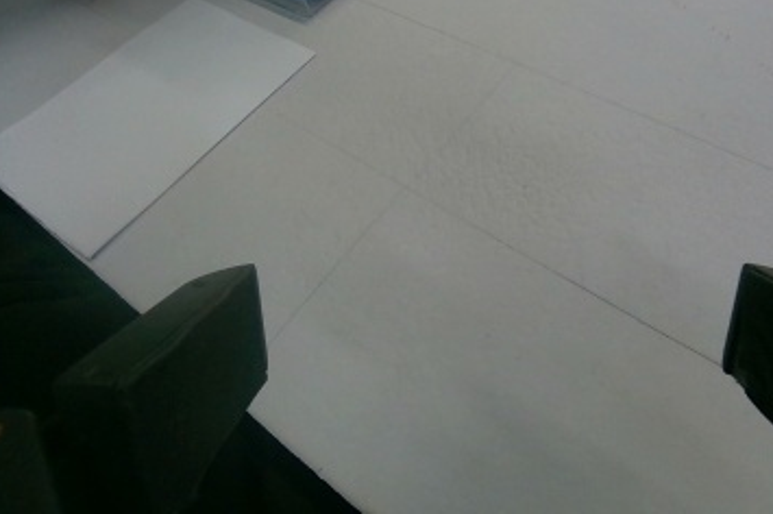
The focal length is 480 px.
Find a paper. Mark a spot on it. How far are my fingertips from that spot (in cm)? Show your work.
Where the fingertips would meet: pixel (487, 279), depth ≈ 11.2 cm
Paper: pixel (86, 160), depth ≈ 23.1 cm
Forward = object depth − fingertip depth = 23.1 − 11.2 = 11.9 cm
Right of the fingertips ≈ -18.8 cm
Down from the fingertips ≈ -5.2 cm
Total distance = √(forward² + right² + down²) = √(11.9² + (-18.8)² + (-5.2)²) = 22.8 cm
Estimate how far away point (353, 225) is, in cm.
20.3
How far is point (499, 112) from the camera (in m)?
0.226
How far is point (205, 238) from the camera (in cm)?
20.5
